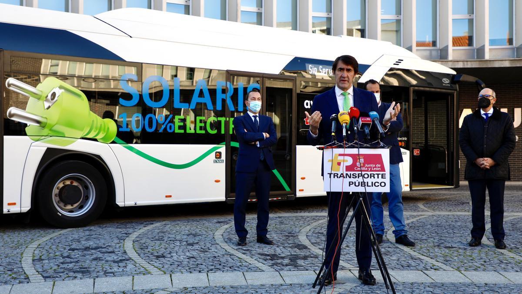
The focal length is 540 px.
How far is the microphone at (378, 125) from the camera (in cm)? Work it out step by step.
Edges: (370, 111), (384, 135)
Real size across the line of sight ≈ 21.7 cm
Size in the image = sqrt((384 - 370)^2 + (135 - 111)^2) = 28 px
Distance from the camera = focal length * real size / size in the image = 540 * 21.7 / 28 = 418.5 cm
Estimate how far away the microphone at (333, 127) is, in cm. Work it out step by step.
Edges: (333, 114), (335, 140)
Real size across the line of sight ≈ 21.1 cm
Size in the image = sqrt((335 - 333)^2 + (140 - 114)^2) = 26 px
Distance from the camera = focal length * real size / size in the image = 540 * 21.1 / 26 = 438.2 cm
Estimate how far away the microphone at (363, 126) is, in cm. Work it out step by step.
Edges: (370, 117), (367, 138)
Real size across the line of sight ≈ 17.2 cm
Size in the image = sqrt((370 - 367)^2 + (138 - 117)^2) = 21 px
Distance from the camera = focal length * real size / size in the image = 540 * 17.2 / 21 = 442.3 cm
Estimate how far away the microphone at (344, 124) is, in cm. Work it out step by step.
Edges: (338, 113), (345, 140)
Real size across the line of sight ≈ 21.0 cm
Size in the image = sqrt((345 - 338)^2 + (140 - 113)^2) = 28 px
Distance from the camera = focal length * real size / size in the image = 540 * 21.0 / 28 = 405.0 cm
